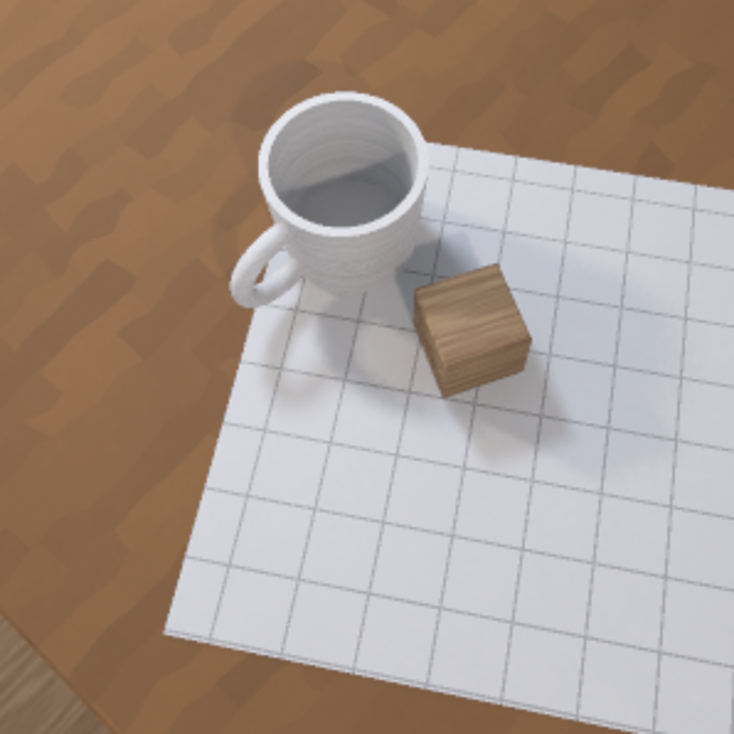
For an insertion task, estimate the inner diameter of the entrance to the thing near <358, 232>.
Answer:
2.5 inches
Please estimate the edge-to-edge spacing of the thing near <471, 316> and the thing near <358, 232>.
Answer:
0.8 inches
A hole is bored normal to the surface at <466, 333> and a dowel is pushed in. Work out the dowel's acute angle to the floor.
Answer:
90°
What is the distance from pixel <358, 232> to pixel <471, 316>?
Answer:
2.3 inches
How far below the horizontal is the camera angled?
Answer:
69°
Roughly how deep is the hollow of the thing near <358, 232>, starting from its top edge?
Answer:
2.4 inches
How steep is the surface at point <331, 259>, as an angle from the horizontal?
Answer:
86°
